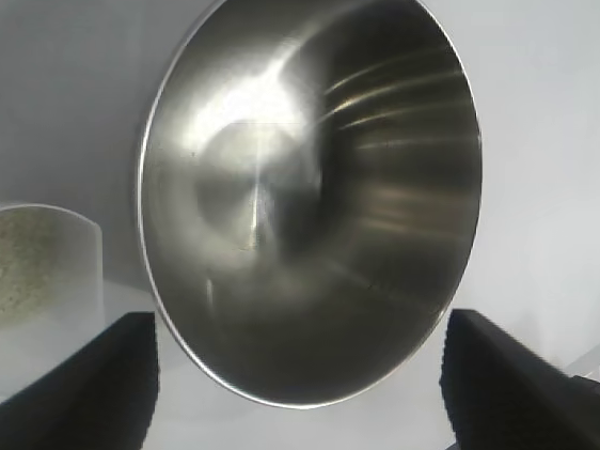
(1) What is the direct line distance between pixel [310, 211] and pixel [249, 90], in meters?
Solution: 0.09m
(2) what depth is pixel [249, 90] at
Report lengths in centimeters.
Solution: 33cm
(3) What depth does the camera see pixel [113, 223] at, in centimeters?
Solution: 31cm
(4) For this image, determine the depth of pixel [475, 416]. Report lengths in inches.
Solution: 4in
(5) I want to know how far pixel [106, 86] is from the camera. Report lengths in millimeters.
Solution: 296mm
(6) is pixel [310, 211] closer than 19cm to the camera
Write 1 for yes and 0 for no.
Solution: 0
